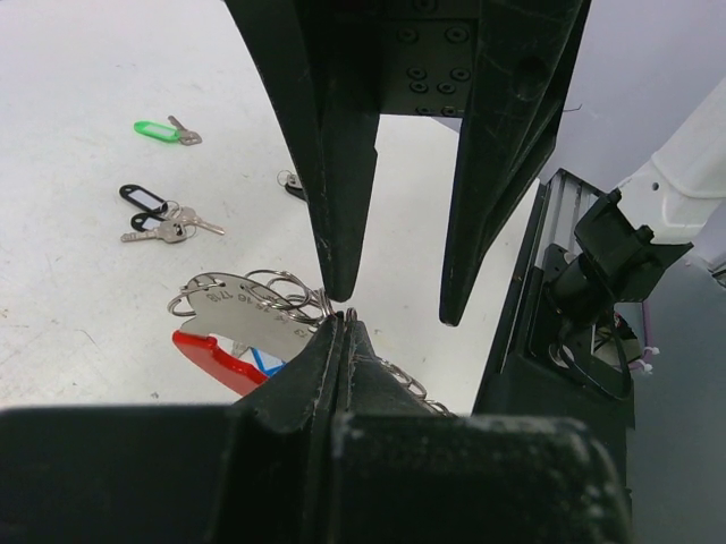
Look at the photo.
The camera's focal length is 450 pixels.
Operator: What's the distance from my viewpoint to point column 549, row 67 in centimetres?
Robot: Approximately 9.9 centimeters.
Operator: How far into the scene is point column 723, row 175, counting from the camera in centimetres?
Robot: Approximately 34.0 centimeters.
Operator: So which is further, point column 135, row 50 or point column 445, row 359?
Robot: Point column 135, row 50.
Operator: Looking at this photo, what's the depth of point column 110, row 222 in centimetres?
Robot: Approximately 38.9 centimeters.
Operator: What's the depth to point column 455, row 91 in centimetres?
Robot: Approximately 15.3 centimeters.
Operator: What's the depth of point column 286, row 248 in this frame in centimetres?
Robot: Approximately 43.5 centimeters.
